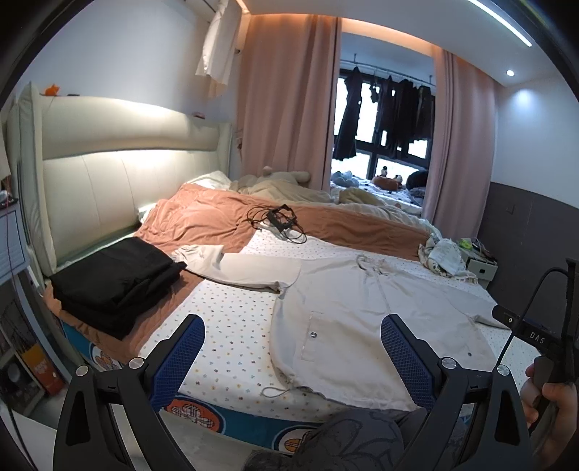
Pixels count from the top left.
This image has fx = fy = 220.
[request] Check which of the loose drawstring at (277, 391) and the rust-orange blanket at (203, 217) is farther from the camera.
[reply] The rust-orange blanket
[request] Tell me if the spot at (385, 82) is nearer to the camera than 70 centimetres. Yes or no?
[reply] No
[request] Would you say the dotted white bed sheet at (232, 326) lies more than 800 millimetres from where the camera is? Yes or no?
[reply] No
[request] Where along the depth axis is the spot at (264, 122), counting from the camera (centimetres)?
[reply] 169.4 centimetres
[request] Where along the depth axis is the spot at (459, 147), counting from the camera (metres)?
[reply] 1.413 metres
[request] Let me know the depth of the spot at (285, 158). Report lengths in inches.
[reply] 71.9 inches
